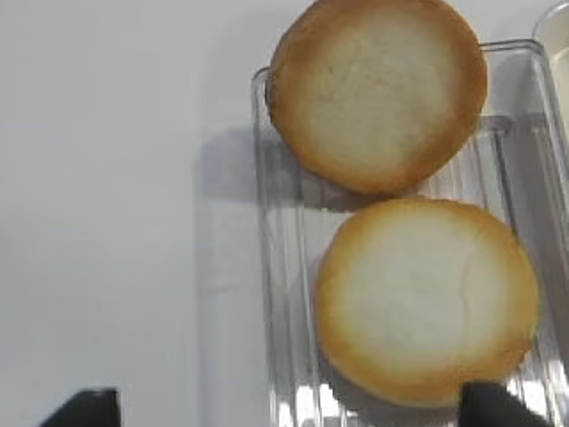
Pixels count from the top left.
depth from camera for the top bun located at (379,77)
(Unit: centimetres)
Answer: Around 38.5 centimetres.
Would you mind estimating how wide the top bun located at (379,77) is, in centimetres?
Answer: It measures about 9.3 centimetres.
